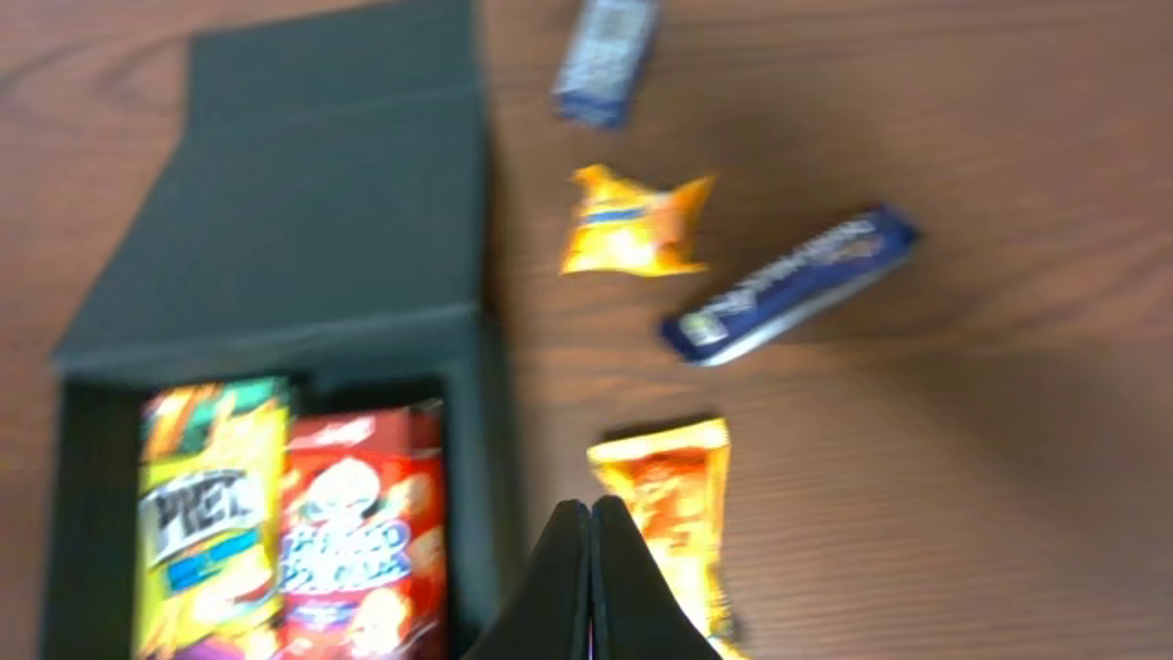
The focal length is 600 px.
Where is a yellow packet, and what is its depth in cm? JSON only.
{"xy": [636, 220], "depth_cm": 31.6}
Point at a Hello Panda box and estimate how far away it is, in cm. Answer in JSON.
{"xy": [363, 576], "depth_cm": 26.7}
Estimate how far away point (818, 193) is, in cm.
34.3
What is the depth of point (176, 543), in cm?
29.3
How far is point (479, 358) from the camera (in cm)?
26.1
